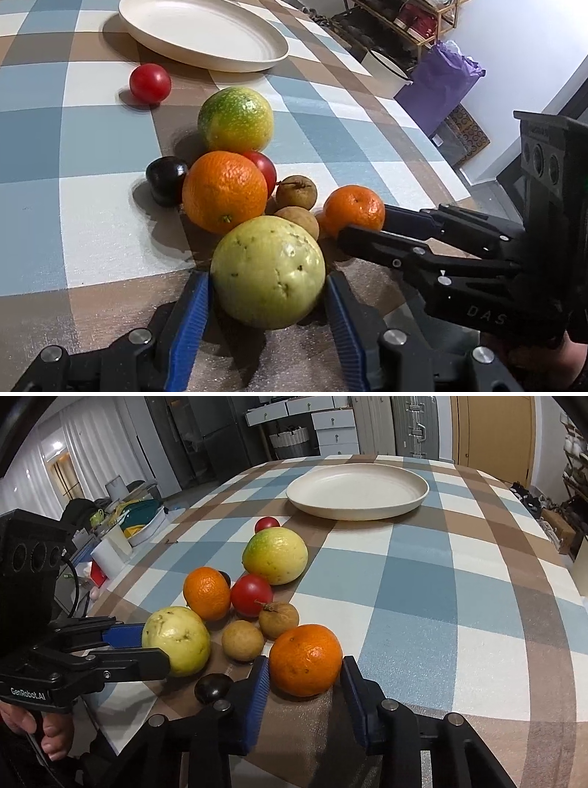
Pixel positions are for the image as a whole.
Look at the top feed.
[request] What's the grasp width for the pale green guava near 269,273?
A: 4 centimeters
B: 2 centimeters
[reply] A
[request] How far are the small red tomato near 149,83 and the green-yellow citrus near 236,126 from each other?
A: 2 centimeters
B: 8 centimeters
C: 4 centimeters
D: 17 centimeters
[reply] B
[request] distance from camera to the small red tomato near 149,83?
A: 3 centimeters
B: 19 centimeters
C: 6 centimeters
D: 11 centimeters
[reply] B
